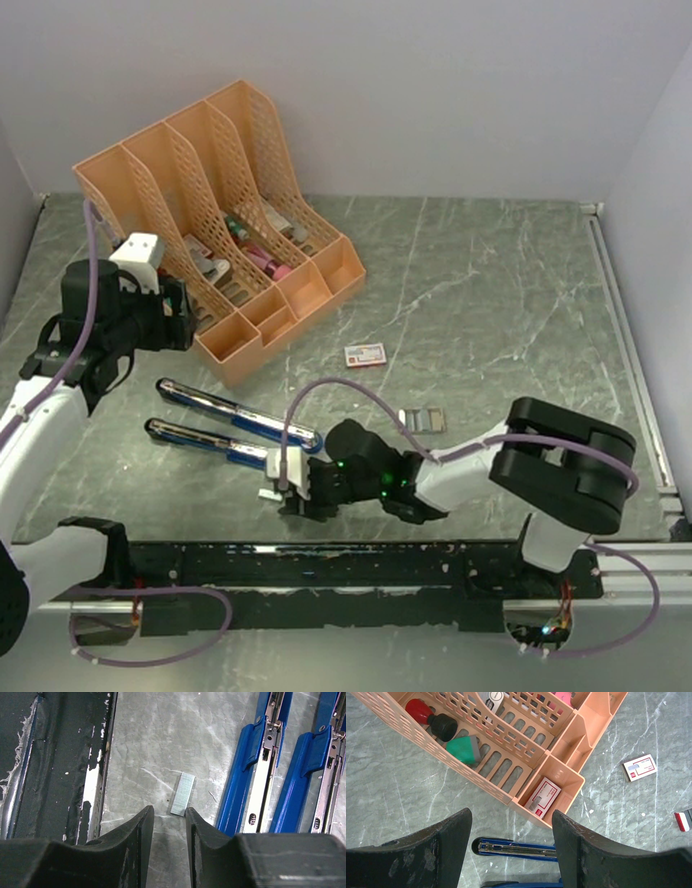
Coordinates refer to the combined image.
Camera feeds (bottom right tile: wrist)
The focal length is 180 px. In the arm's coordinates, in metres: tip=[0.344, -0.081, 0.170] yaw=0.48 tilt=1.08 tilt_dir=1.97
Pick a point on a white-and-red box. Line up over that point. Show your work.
White-and-red box: pixel (543, 797)
Where the gripper would land: (500, 817)
Gap right in the picture ≈ 0.071 m
Gap up in the picture ≈ 0.037 m
Picture right, in the arm's axes = (cos(yaw), sin(yaw)) = (cos(0.48), sin(0.48)) = (0.887, 0.462)
Picture up, in the arm's axes = (-sin(yaw), cos(yaw)) = (-0.462, 0.887)
Move = gap right × picture right + gap up × picture up = 0.071 × (0.887, 0.462) + 0.037 × (-0.462, 0.887) = (0.046, 0.066) m
Goal = tip + move = (0.344, -0.081) + (0.046, 0.066) = (0.390, -0.015) m
Length of the move = √(0.046² + 0.066²) = 0.080 m
Lined up before the move (within 0.02 m)? 0.080 ≥ 0.02, so no
